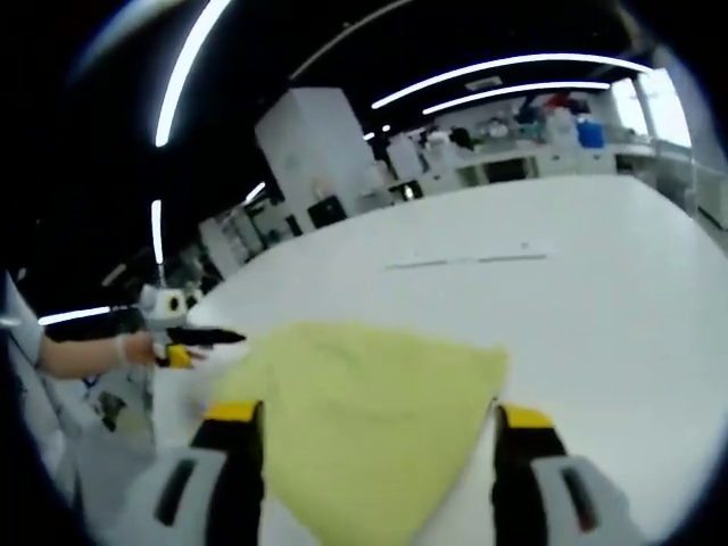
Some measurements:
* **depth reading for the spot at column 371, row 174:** 96.9 inches
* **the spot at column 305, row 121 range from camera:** 86.9 inches
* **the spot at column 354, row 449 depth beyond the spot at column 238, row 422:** 3.8 inches
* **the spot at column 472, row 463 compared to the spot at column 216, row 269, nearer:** the spot at column 472, row 463
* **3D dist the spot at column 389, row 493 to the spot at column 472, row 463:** 2.5 inches
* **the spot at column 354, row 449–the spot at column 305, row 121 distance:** 122.2 inches
